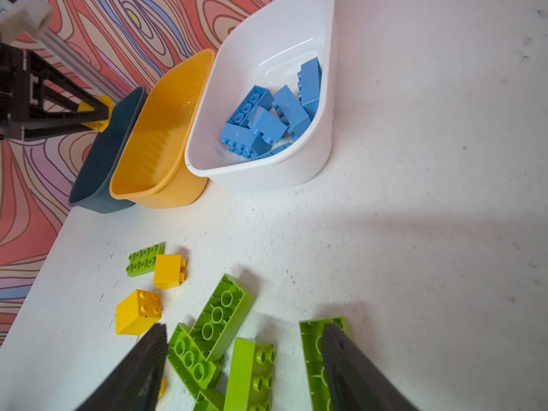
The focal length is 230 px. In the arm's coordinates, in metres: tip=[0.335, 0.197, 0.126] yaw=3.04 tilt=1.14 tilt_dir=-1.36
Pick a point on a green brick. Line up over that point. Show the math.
Green brick: at (252, 360)
Spot straight below the gripper: (310, 346)
Gap right in the picture ~ -0.041 m
Gap up in the picture ~ -0.007 m
Picture right, in the arm's axes = (cos(yaw), sin(yaw)) = (cos(3.04), sin(3.04)) = (-0.995, 0.101)
Picture up, in the arm's axes = (-sin(yaw), cos(yaw)) = (-0.101, -0.995)
Move = gap right * picture right + gap up * picture up = -0.041 * (-0.995, 0.101) + (-0.007) * (-0.101, -0.995) = (0.042, 0.003) m
Goal = tip + move = (0.335, 0.197) + (0.042, 0.003) = (0.377, 0.200) m
Length of the move = sqrt(0.042**2 + 0.003**2) = 0.042 m
Lined up before moving (within 0.02 m)? 0.042 >= 0.02, so no
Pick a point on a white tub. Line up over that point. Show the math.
White tub: at (286, 33)
Spot straight below the gripper: (310, 346)
Gap right in the picture ~ 0.035 m, ignoring height (the point only appears left of the landing spot because of the viewpoint)
Gap up in the picture ~ 0.357 m
Picture right, in the arm's axes = (cos(yaw), sin(yaw)) = (cos(3.04), sin(3.04)) = (-0.995, 0.101)
Picture up, in the arm's axes = (-sin(yaw), cos(yaw)) = (-0.101, -0.995)
Move = gap right * picture right + gap up * picture up = 0.035 * (-0.995, 0.101) + 0.357 * (-0.101, -0.995) = (-0.071, -0.352) m
Goal = tip + move = (0.335, 0.197) + (-0.071, -0.352) = (0.264, -0.155) m
Length of the move = sqrt((-0.071)**2 + (-0.352)**2) = 0.359 m
Lined up before moving (within 0.02 m)? 0.359 >= 0.02, so no
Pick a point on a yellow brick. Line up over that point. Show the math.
Yellow brick: at (138, 310)
Spot straight below the gripper: (310, 346)
Gap right in the picture ~ -0.188 m
Gap up in the picture ~ 0.039 m
Picture right, in the arm's axes = (cos(yaw), sin(yaw)) = (cos(3.04), sin(3.04)) = (-0.995, 0.101)
Picture up, in the arm's axes = (-sin(yaw), cos(yaw)) = (-0.101, -0.995)
Move = gap right * picture right + gap up * picture up = -0.188 * (-0.995, 0.101) + 0.039 * (-0.101, -0.995) = (0.183, -0.058) m
Goal = tip + move = (0.335, 0.197) + (0.183, -0.058) = (0.518, 0.139) m
Length of the move = sqrt(0.183**2 + (-0.058)**2) = 0.192 m
Lined up before moving (within 0.02 m)? 0.192 >= 0.02, so no
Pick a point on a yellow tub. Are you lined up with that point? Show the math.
Yellow tub: at (147, 166)
Spot straight below the gripper: (310, 346)
Gap right in the picture ~ -0.244 m
Gap up in the picture ~ 0.268 m
Picture right, in the arm's axes = (cos(yaw), sin(yaw)) = (cos(3.04), sin(3.04)) = (-0.995, 0.101)
Picture up, in the arm's axes = (-sin(yaw), cos(yaw)) = (-0.101, -0.995)
Move = gap right * picture right + gap up * picture up = -0.244 * (-0.995, 0.101) + 0.268 * (-0.101, -0.995) = (0.216, -0.291) m
Goal = tip + move = (0.335, 0.197) + (0.216, -0.291) = (0.551, -0.094) m
Length of the move = sqrt(0.216**2 + (-0.291)**2) = 0.362 m
Lined up (within 0.02 m)? 0.362 >= 0.02, so no
